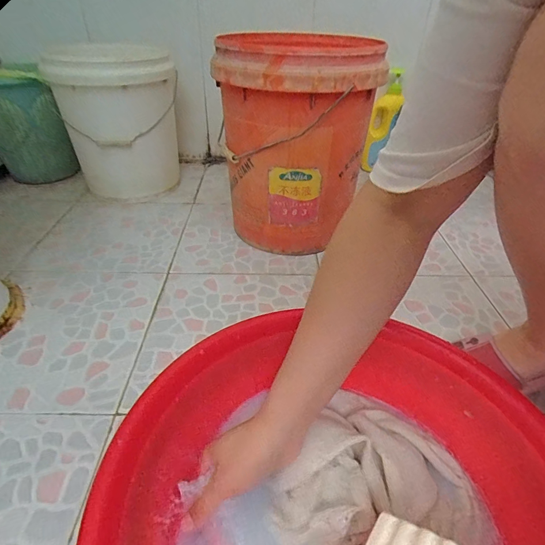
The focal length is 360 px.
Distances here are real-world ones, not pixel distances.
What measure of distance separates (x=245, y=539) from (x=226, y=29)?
154.3cm

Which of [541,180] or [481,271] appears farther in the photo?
[481,271]

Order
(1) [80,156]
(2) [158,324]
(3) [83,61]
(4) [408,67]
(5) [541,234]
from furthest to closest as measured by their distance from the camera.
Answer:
(4) [408,67] > (1) [80,156] > (3) [83,61] > (2) [158,324] > (5) [541,234]

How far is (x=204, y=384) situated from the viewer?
1.196 feet

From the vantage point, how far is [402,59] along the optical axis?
98.1 cm

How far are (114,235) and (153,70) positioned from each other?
1.146 ft

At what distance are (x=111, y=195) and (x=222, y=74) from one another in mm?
457

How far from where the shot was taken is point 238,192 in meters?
0.71

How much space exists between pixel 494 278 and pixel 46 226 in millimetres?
939

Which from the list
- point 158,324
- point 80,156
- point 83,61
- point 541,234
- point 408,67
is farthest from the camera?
point 408,67

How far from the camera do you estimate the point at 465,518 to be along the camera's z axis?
1.092 ft

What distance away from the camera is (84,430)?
0.43 metres

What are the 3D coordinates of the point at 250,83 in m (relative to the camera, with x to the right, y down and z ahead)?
(-0.033, -0.290, 0.549)

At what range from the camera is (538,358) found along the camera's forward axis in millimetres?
409

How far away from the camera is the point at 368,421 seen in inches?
15.14

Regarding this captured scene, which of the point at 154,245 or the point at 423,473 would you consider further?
the point at 154,245

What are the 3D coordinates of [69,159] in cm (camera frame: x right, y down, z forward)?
(-50.0, -27.9, 88.4)

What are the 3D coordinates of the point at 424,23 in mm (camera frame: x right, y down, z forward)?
(406, -662, 955)

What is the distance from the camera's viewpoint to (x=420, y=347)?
0.39 metres

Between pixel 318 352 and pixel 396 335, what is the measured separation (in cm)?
12.8

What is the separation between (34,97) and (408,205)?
32.98 inches

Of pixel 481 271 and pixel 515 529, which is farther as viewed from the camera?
pixel 481 271

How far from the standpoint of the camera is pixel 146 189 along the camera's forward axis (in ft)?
2.98
